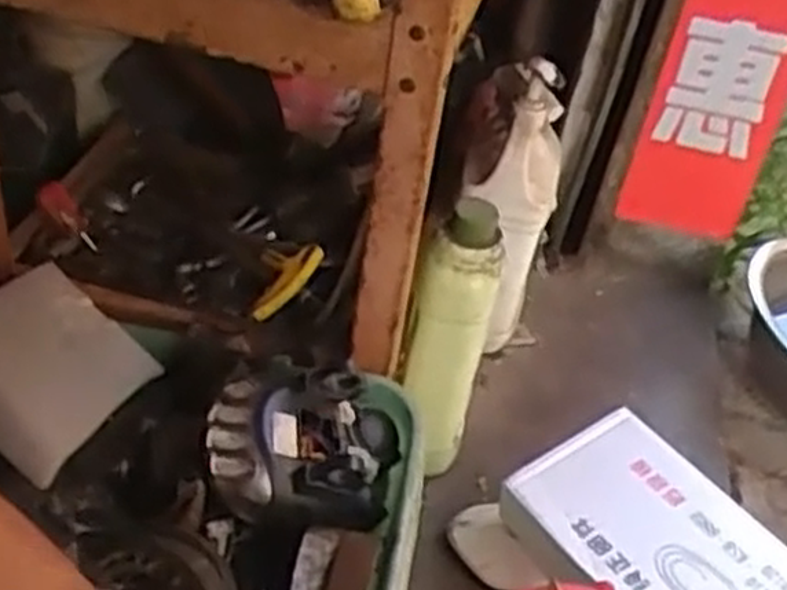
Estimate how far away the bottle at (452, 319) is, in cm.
88.1
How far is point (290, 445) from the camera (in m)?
0.72
